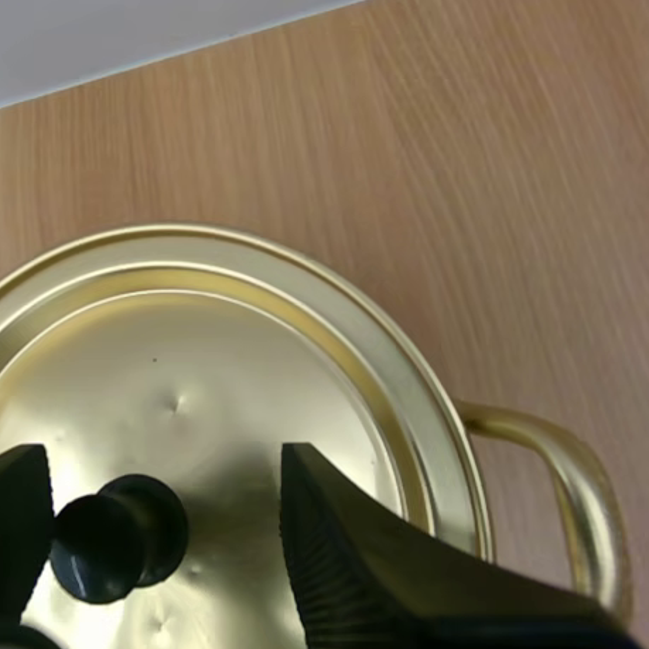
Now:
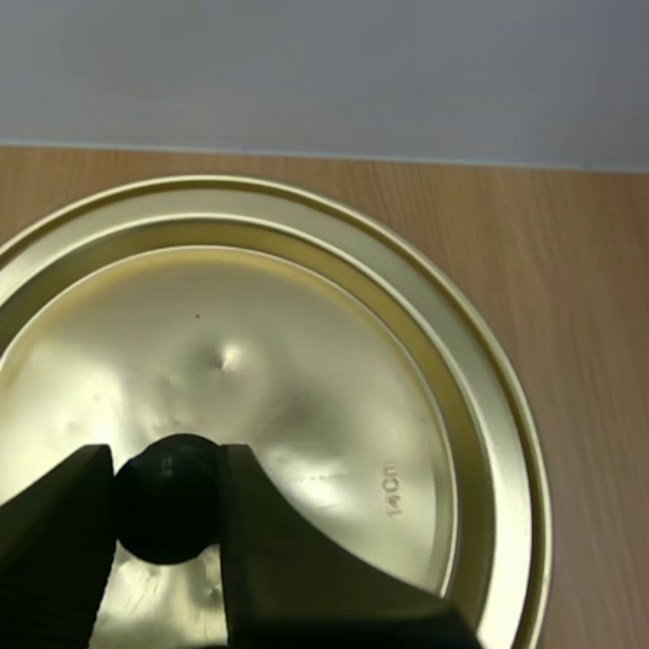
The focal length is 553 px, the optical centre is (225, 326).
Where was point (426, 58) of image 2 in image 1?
out of view
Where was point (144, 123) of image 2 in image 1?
[94, 41]
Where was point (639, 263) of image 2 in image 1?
out of view
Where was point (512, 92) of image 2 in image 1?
out of view
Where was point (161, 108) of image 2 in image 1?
[101, 12]
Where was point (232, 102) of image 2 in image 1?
out of view
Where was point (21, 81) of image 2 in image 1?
out of view
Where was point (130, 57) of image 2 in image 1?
out of view
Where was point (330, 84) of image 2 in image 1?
out of view
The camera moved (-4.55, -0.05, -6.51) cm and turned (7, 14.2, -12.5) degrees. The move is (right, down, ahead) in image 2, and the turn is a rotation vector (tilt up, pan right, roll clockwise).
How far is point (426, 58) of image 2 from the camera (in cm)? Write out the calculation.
Same point in image 1: out of view, so can't triangulate
Estimated depth ≈ 25.1 cm
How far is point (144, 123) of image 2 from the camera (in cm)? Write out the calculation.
Same point in image 1: (94, 41)
Lens distortion: small
With the camera's turn undone = (94, 41) rotated by (-7, -14.2, 12.5) degrees = (13, 67)
Disparity in x = 13 − 144 = -131 px
Pixels from centre = 13 − 225 = -212 px
Depth = (focal length × move right − pixels from centre × move ahead) ÷ disparity = (553 × (-4.55) − (-212) × (-6.51)) ÷ (-131) = (-2516.15 − 1380.12) ÷ (-131) = -3896.27 ÷ (-131) = 29.7 cm
